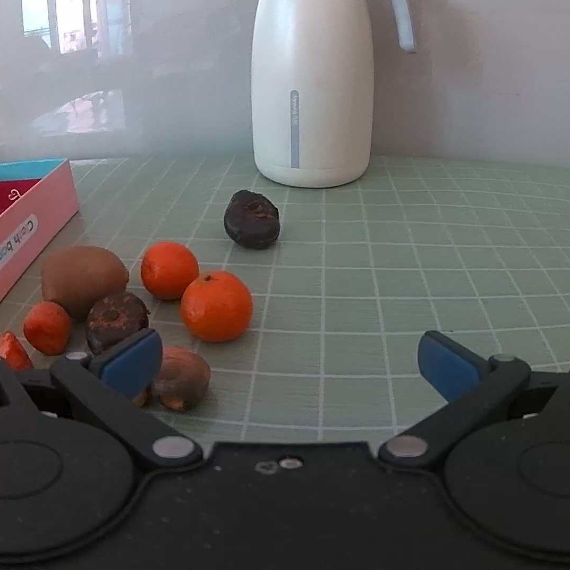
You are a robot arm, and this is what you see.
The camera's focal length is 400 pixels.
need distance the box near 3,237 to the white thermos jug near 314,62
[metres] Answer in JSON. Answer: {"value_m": 0.311}
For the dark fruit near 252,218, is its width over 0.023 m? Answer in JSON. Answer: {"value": true}
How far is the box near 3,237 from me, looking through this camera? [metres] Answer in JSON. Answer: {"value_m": 0.254}
